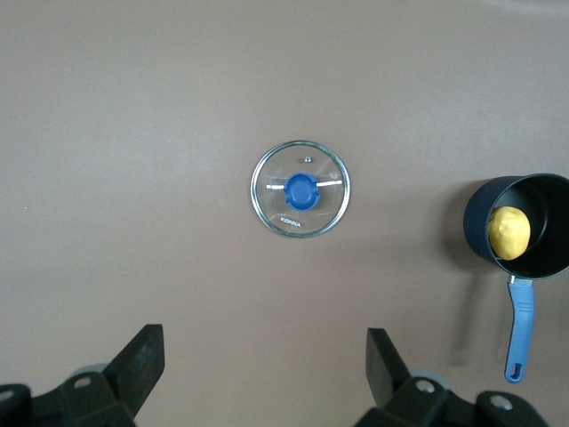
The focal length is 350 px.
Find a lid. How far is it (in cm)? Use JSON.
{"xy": [300, 189], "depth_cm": 55.4}
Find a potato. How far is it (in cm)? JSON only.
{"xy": [508, 232], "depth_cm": 55.5}
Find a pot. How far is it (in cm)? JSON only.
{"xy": [480, 233], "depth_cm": 55.6}
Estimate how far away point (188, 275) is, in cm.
63.0
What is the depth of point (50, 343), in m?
0.644
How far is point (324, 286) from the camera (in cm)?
63.5
